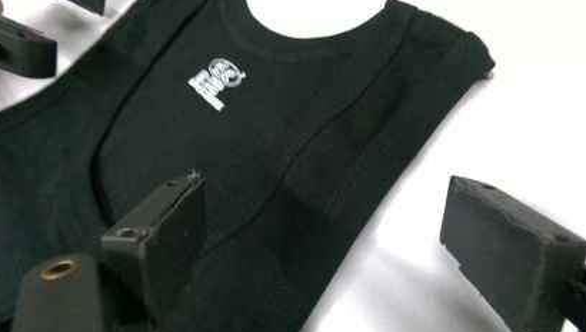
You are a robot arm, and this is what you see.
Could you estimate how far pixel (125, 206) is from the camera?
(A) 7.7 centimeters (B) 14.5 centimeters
(B) 14.5 centimeters
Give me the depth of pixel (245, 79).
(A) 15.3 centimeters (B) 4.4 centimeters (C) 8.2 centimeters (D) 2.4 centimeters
(A) 15.3 centimeters
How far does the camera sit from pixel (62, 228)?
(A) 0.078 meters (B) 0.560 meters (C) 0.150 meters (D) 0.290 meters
(C) 0.150 meters
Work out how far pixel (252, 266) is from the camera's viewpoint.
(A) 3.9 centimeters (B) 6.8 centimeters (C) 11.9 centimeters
(C) 11.9 centimeters
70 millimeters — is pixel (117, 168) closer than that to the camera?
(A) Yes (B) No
(B) No
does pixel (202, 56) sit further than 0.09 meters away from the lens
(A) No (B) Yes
(B) Yes
